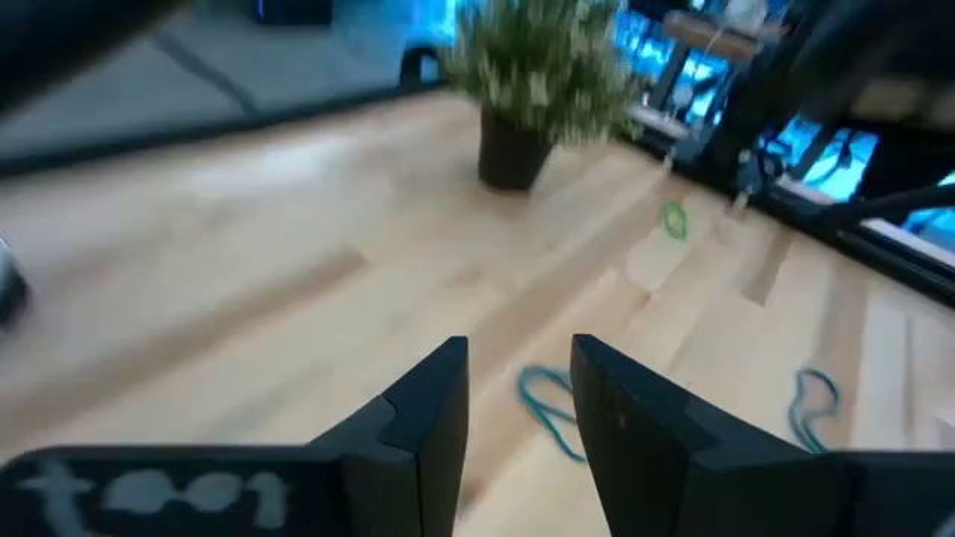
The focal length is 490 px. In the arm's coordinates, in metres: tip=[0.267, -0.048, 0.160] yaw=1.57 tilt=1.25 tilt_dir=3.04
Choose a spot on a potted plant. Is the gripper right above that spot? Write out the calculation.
Potted plant: at (531, 58)
Where the gripper would land: below the image
Offset right in the image ≈ 0.039 m
Offset up in the image ≈ 0.343 m
Image right, in the arm's axes = (cos(yaw), sin(yaw)) = (cos(1.57), sin(1.57)) = (0.001, 1.000)
Image up, in the arm's axes = (-sin(yaw), cos(yaw)) = (-1.000, 0.001)
Move = offset right × image right + offset up × image up = 0.039 × (0.001, 1.000) + 0.343 × (-1.000, 0.001) = (-0.343, 0.039) m
Target = tip + move = (0.267, -0.048) + (-0.343, 0.039) = (-0.076, -0.009) m
Distance to move = √((-0.343)² + 0.039²) = 0.345 m
Lined up (within 0.02 m)? 0.345 ≥ 0.02, so no
